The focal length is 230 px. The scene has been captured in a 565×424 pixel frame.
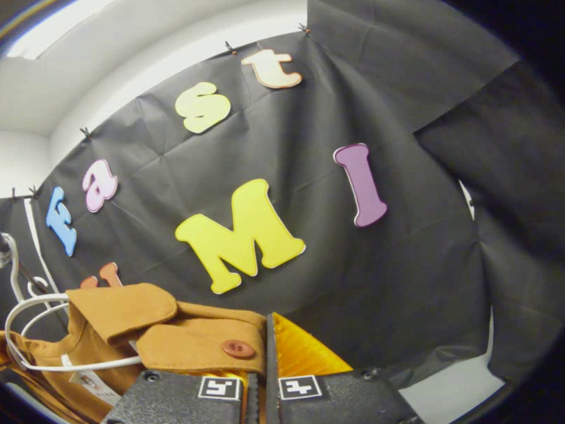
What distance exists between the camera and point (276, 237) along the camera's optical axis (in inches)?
26.85

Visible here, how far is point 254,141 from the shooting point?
2.380 feet

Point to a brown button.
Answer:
(237,349)

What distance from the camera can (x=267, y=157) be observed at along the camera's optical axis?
71.3 centimetres

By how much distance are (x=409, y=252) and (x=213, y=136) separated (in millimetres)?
825

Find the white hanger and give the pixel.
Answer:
[31,302]

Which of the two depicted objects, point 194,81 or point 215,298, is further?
point 194,81

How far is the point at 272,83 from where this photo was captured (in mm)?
736

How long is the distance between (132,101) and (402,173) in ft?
3.908

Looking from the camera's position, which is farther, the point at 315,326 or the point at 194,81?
the point at 194,81

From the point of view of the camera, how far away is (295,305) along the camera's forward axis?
65.9 cm

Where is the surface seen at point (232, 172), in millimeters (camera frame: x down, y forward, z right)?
(-148, 709, -162)

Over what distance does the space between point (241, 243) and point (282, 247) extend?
0.129m

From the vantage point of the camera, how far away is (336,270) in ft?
2.210

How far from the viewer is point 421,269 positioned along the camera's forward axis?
67.2cm

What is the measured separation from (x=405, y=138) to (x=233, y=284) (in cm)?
82.5

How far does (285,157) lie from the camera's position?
71.0 cm

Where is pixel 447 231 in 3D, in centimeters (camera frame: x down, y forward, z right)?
(6.6, 64.7, 60.4)
